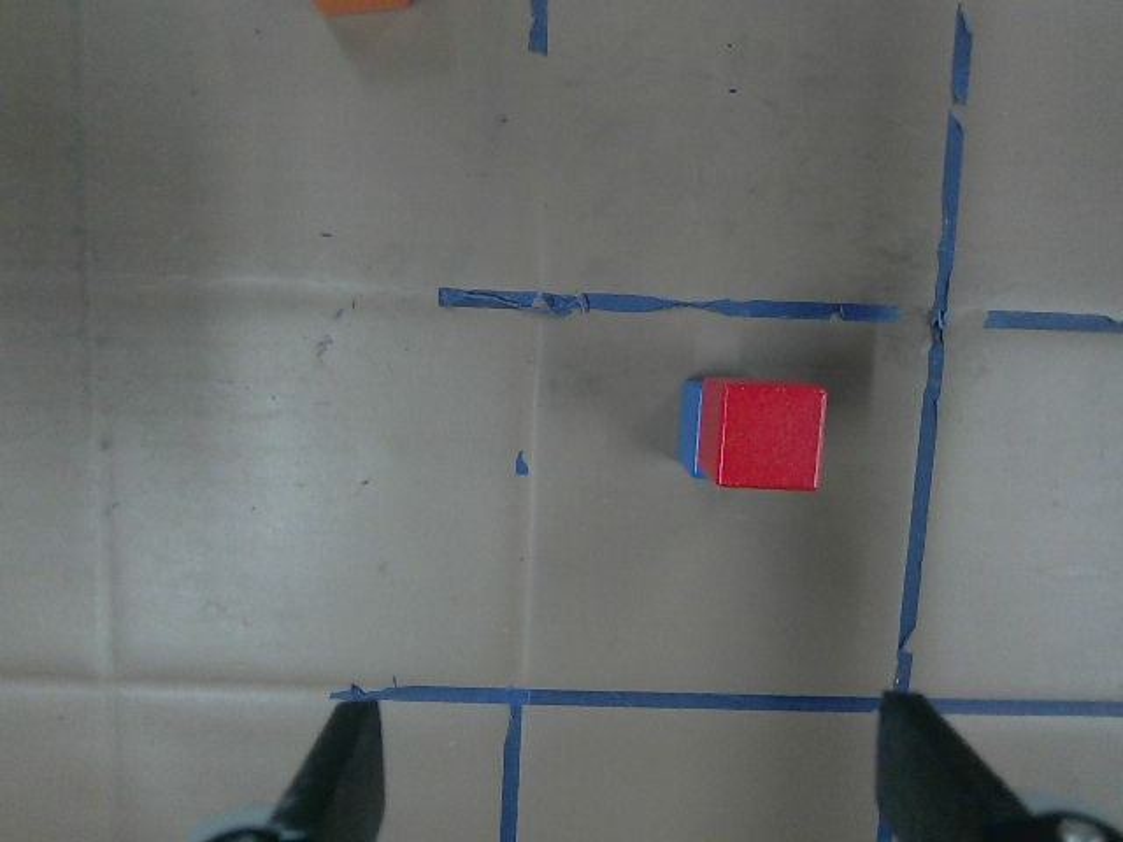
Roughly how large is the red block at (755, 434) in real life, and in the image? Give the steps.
Actual span: about 5.9 cm
Endpoints: (700, 431), (822, 438)
Apparent span = sqrt((822 - 700)^2 + (438 - 431)^2) = 122 px
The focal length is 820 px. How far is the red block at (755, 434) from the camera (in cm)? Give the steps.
Depth = focal length * actual span / apparent span = 820 * 5.9 / 122 = 39.7 cm
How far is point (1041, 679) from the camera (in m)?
0.508
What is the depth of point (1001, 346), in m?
0.478
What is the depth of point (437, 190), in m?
0.459
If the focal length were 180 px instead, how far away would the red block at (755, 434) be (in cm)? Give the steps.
Depth = focal length * actual span / apparent span = 180 * 5.9 / 122 = 8.7 cm
